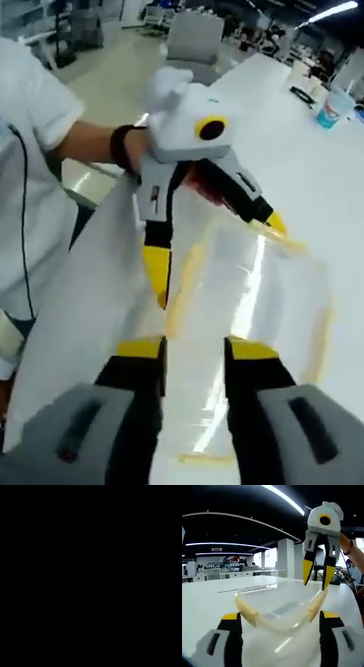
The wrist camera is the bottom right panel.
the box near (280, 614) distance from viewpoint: 20.1 centimetres
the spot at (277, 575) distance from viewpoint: 330.8 centimetres
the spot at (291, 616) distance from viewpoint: 18.5 centimetres
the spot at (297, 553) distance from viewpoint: 480.7 centimetres
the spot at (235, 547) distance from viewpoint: 543.2 centimetres
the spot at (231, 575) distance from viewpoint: 217.5 centimetres
